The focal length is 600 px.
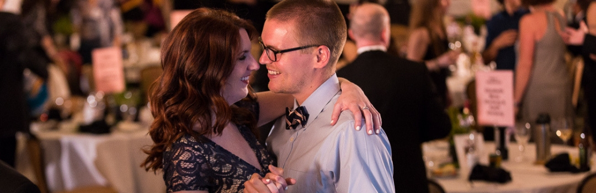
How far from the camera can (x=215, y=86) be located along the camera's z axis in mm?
1652

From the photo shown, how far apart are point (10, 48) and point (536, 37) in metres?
3.58

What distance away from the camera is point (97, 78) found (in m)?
4.71

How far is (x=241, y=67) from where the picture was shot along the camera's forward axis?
1708 mm

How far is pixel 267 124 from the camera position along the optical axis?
220cm

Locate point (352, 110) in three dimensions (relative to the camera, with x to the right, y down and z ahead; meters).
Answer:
(0.14, 0.04, 1.58)

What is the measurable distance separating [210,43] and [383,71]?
108 centimetres

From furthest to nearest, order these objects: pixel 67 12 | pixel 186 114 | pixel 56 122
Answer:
pixel 67 12 → pixel 56 122 → pixel 186 114

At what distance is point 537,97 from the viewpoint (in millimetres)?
4406

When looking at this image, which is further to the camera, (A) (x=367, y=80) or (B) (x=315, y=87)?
(A) (x=367, y=80)

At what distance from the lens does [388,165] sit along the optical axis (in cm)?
156

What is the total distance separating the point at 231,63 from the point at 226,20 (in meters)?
0.13

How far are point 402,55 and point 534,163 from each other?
3657 mm

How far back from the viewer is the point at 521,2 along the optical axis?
4191mm

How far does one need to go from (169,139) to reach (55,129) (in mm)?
3304

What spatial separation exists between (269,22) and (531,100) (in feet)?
10.9

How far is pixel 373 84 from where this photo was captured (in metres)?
2.49

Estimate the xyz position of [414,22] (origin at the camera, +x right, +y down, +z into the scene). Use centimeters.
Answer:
(93, -59, 475)

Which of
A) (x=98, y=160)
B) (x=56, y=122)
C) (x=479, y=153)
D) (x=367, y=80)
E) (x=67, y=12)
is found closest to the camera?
(x=367, y=80)

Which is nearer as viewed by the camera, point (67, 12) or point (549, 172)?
point (549, 172)

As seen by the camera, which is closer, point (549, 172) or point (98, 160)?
point (549, 172)

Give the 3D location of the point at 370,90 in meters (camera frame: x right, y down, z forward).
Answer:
(0.30, -0.02, 2.48)

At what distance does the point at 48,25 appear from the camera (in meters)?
8.11
